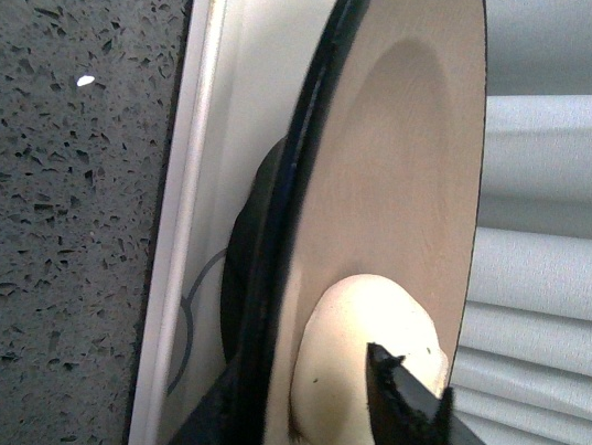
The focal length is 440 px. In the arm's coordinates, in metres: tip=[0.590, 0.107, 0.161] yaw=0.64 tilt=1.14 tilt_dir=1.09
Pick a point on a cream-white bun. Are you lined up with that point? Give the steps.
Cream-white bun: pixel (351, 364)
Going straight down, the gripper lands at: (179, 334)
Gap right in the picture ~ 0.028 m
Gap up in the picture ~ -0.010 m
Picture right, in the arm's axes = (cos(yaw), sin(yaw)) = (cos(0.64), sin(0.64)) = (0.802, 0.597)
Picture up, in the arm's axes = (-sin(yaw), cos(yaw)) = (-0.597, 0.802)
Move = gap right * picture right + gap up * picture up = 0.028 * (0.802, 0.597) + (-0.010) * (-0.597, 0.802) = (0.028, 0.009) m
New position = tip + move = (0.590, 0.107) + (0.028, 0.009) = (0.618, 0.116) m
Length of the move = sqrt(0.028**2 + 0.009**2) = 0.029 m
Lined up (within 0.02 m)? 0.029 >= 0.02, so no
